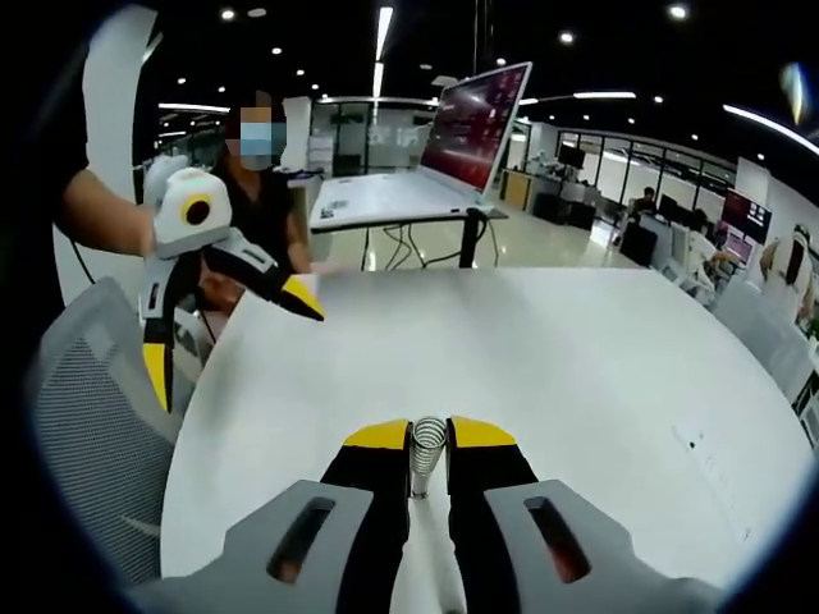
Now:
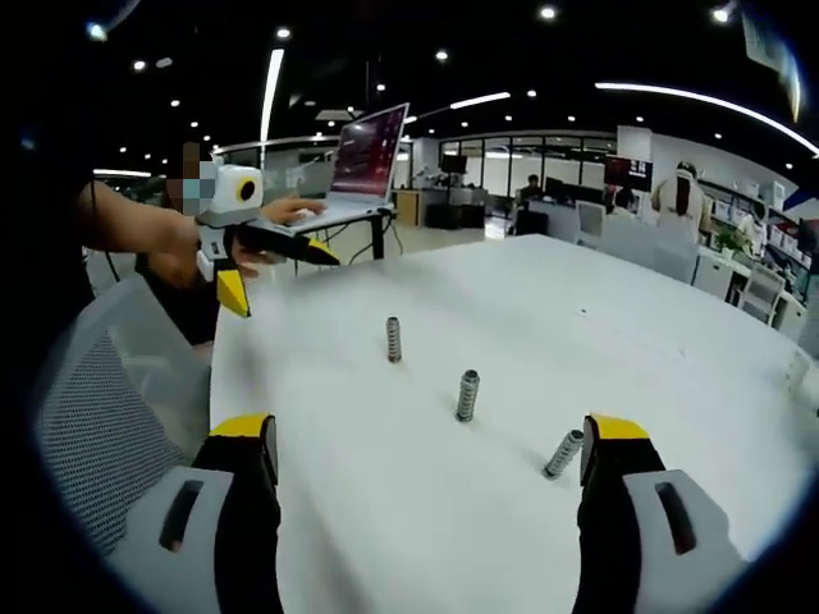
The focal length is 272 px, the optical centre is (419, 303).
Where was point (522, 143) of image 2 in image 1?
[642, 151]
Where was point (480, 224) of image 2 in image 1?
[588, 226]
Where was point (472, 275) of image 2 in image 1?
[579, 332]
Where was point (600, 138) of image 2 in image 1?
[720, 166]
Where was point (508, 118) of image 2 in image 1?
[631, 121]
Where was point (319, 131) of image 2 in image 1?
[435, 96]
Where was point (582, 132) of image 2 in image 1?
[703, 154]
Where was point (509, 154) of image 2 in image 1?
[628, 159]
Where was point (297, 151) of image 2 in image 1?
[412, 112]
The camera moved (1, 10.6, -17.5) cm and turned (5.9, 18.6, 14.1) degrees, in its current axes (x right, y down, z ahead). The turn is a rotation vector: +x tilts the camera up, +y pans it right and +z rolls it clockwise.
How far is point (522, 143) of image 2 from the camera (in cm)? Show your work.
In image 1: (642, 151)
Lens distortion: too large to triangulate
Estimated depth ≈ 516.3 cm
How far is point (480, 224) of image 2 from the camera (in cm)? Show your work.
In image 1: (588, 226)
Lens distortion: too large to triangulate
Estimated depth ≈ 533.6 cm
